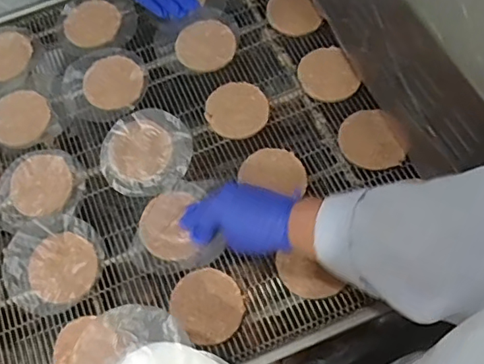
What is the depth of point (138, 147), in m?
0.672
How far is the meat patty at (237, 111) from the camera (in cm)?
69.1
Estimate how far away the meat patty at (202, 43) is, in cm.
73.7
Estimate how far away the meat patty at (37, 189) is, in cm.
66.8
